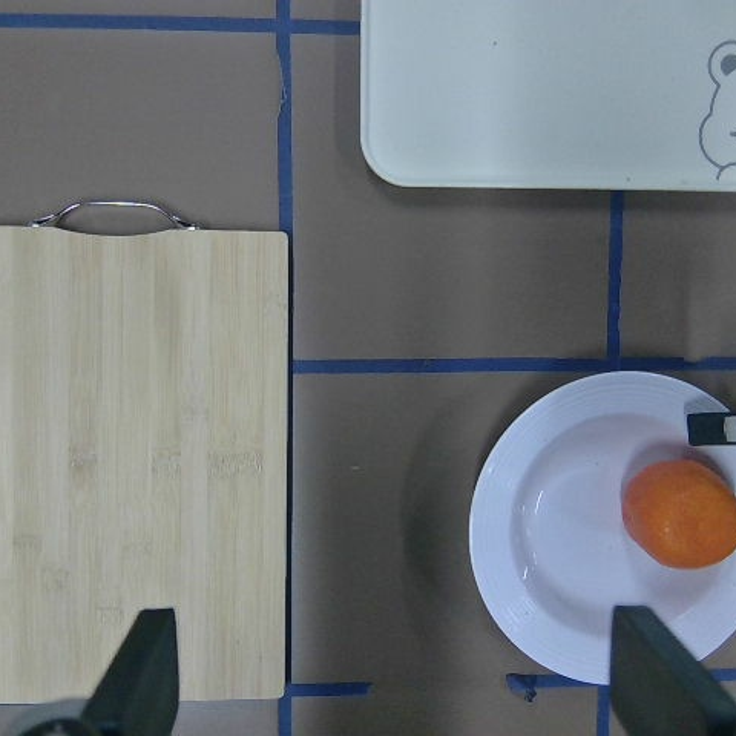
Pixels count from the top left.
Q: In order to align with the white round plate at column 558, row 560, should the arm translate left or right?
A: Right
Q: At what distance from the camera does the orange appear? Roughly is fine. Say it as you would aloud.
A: Forty-six centimetres
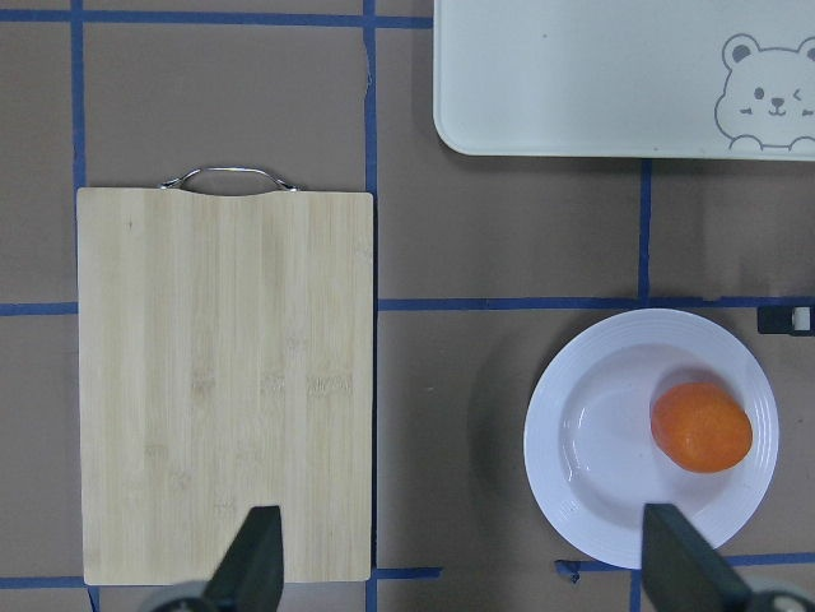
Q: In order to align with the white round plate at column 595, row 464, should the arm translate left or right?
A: Right
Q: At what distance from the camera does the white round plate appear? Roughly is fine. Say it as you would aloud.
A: Fifty-two centimetres
